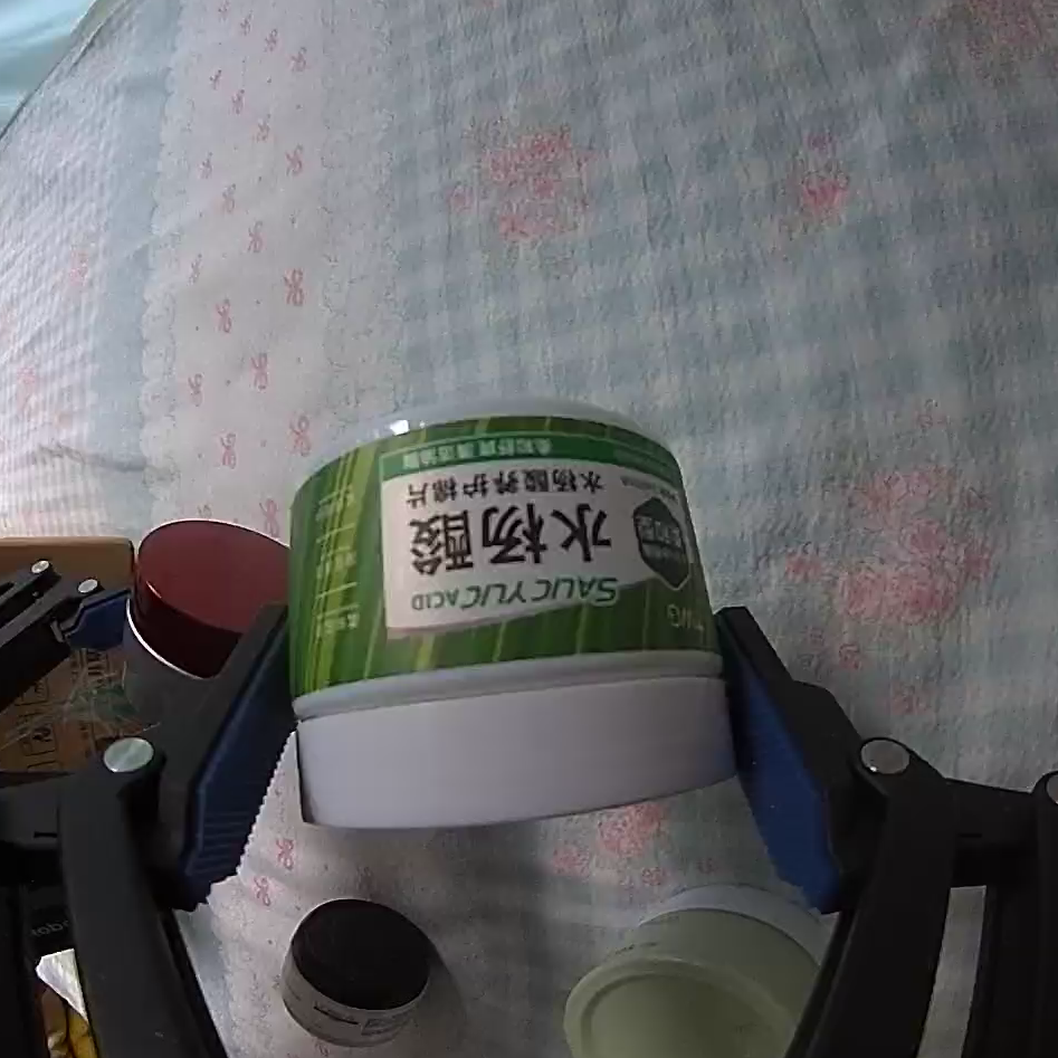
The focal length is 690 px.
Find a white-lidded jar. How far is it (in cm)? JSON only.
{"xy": [502, 638], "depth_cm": 7.7}
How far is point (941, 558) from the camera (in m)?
0.136
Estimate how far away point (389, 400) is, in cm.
23.5
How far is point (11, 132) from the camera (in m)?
0.566
